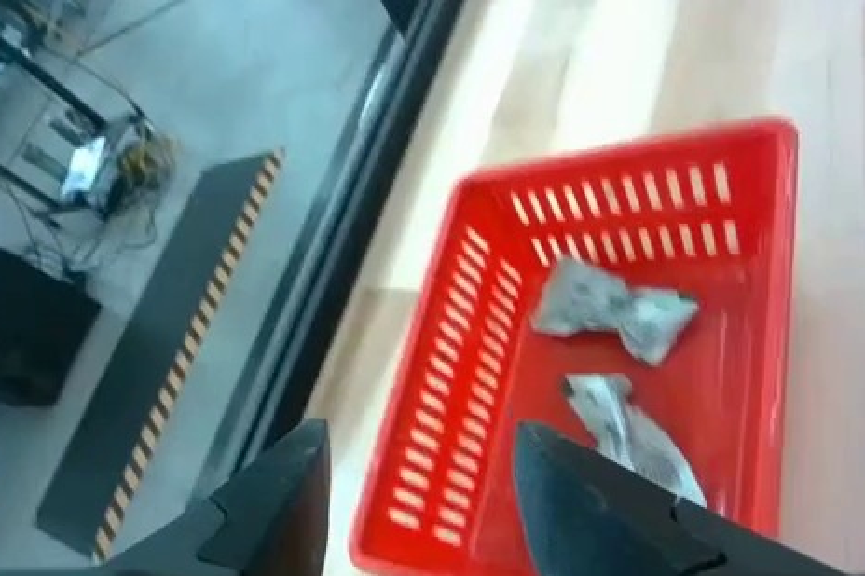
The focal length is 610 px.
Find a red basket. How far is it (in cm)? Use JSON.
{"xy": [668, 207], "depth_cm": 20.9}
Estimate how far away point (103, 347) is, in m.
2.26
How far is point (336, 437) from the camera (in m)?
0.29
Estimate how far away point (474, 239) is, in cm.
24.1
